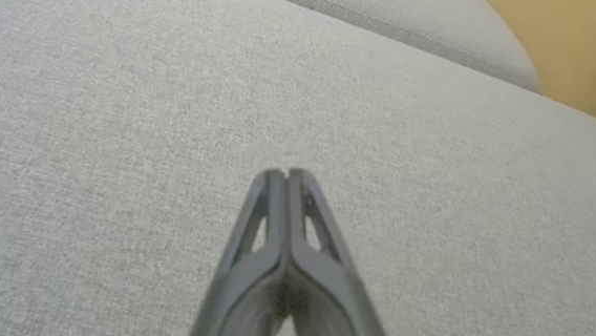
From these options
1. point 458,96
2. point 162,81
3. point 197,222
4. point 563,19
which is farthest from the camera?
point 563,19

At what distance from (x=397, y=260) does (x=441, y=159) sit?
0.367 feet

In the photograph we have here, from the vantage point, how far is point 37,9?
0.316 metres

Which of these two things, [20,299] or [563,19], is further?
[563,19]

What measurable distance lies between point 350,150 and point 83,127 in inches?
6.27

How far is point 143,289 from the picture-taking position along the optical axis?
0.697 ft

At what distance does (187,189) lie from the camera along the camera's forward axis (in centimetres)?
25.4

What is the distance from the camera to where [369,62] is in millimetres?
443

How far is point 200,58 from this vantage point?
0.340 meters

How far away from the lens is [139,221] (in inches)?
9.12

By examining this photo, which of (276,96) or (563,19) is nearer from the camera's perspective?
(276,96)

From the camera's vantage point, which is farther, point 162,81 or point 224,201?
point 162,81

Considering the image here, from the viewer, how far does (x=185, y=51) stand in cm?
33.9

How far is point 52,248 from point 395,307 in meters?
0.159

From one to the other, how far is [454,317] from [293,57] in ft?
0.721

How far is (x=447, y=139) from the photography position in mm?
384

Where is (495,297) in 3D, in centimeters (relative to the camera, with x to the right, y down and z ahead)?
(10.7, 7.0, 28.6)

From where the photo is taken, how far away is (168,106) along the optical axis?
292 mm

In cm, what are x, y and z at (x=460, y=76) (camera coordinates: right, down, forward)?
(16.1, -9.2, 51.2)

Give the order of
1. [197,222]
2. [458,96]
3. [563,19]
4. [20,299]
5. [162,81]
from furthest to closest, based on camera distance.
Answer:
1. [563,19]
2. [458,96]
3. [162,81]
4. [197,222]
5. [20,299]

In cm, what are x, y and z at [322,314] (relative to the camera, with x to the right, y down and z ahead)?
(0.3, 2.1, 7.4)

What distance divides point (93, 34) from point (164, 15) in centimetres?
6.8

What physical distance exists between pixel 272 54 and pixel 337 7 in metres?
0.333
